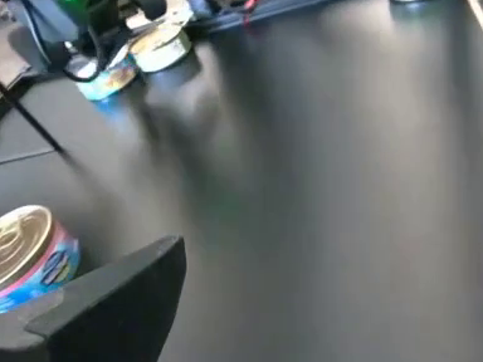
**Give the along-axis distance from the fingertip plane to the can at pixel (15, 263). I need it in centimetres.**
16.3 cm

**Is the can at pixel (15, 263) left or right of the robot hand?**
left

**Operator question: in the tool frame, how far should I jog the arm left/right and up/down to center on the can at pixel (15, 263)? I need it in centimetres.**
22.4 cm left / 10.4 cm down

